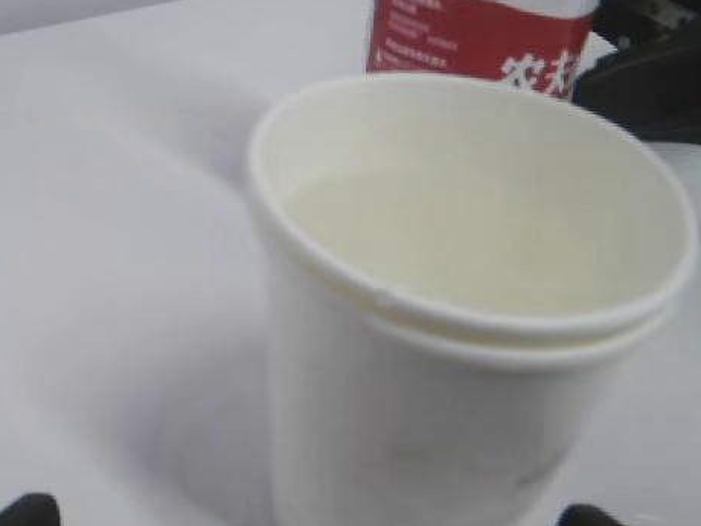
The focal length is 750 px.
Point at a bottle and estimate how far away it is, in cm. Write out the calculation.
Pixel: (521, 41)
Opposite edges: (372, 24), (582, 47)
Size in pixels = sqrt((582 - 372)**2 + (47 - 24)**2) = 211 px
Actual size ~ 4.7 cm
Depth = focal length * actual size / size in pixels = 750 * 4.7 / 211 = 16.7 cm
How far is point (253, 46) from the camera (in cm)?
38.8
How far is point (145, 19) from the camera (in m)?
0.41
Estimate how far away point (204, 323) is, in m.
0.21
